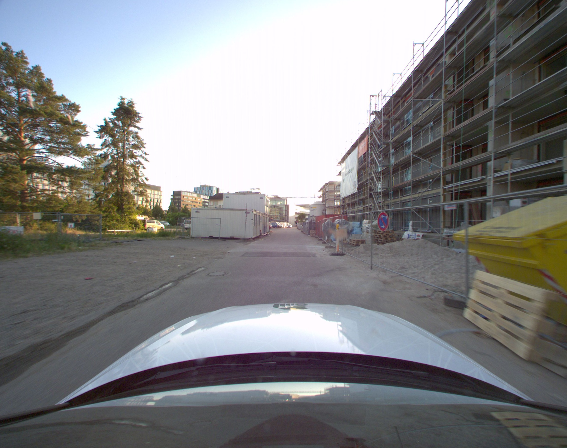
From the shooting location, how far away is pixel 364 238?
53.7 feet

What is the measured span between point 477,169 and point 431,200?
119 inches

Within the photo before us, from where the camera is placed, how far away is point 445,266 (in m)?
7.30

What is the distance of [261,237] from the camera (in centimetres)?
2552

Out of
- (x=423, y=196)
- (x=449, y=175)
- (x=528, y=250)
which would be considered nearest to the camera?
(x=528, y=250)

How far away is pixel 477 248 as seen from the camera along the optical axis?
13.1ft

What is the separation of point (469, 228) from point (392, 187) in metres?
15.6

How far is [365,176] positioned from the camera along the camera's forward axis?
28499 mm

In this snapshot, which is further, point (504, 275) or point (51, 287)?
point (51, 287)

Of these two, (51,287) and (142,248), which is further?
(142,248)

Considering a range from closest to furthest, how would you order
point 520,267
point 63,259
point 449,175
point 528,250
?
1. point 528,250
2. point 520,267
3. point 63,259
4. point 449,175

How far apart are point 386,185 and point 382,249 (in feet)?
43.3

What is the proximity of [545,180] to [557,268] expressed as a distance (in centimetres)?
1141

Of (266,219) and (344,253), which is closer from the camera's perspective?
(344,253)

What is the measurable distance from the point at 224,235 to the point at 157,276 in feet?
47.6

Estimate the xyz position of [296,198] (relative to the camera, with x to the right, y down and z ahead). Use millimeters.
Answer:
(1692, -4452, 38636)

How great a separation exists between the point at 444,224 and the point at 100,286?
669 inches

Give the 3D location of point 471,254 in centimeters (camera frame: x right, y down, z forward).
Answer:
(368, 62, 424)

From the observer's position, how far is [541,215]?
10.7 ft

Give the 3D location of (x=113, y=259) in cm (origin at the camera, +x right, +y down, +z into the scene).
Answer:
(-675, 142, 825)

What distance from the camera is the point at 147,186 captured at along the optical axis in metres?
32.8

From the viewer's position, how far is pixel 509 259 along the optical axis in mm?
3258

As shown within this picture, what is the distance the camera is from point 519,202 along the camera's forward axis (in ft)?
33.1
